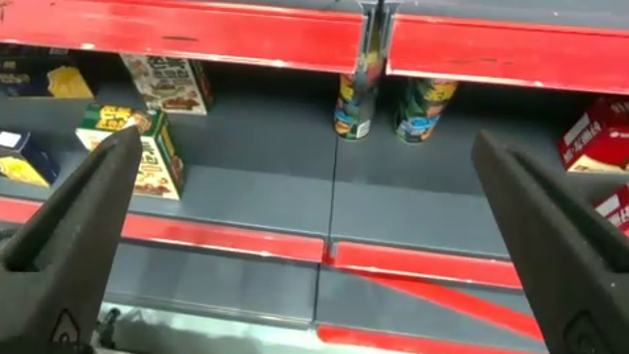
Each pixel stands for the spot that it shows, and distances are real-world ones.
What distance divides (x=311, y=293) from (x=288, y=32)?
0.73 meters

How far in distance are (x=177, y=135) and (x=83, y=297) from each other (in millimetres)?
627

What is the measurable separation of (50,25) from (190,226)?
0.37 meters

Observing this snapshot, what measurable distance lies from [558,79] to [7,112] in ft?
2.58

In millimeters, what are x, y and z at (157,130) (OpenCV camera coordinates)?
(-190, -56, 506)

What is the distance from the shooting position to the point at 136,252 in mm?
950

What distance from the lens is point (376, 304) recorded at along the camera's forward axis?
0.92m

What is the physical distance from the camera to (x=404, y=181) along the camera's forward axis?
0.65 m

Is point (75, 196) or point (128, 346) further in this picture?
point (128, 346)

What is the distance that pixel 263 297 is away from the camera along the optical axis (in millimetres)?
919

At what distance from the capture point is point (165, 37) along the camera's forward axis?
0.29 meters

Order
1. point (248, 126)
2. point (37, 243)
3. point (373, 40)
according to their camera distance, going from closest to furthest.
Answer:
point (37, 243) < point (373, 40) < point (248, 126)

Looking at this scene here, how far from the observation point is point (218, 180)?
64.2 centimetres

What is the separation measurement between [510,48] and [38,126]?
2.284ft

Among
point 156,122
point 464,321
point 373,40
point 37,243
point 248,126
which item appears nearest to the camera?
point 37,243

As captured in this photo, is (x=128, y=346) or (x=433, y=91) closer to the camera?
(x=433, y=91)

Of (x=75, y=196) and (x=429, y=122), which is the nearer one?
(x=75, y=196)

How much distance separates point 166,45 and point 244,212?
353 millimetres

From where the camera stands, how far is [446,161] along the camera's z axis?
0.67 m

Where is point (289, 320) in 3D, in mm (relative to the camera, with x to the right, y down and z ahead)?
(-51, 300, 902)

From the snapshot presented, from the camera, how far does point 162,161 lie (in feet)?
1.75

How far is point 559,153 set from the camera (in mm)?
682

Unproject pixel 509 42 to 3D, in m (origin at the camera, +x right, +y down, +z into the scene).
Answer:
(0.131, -0.090, 0.291)
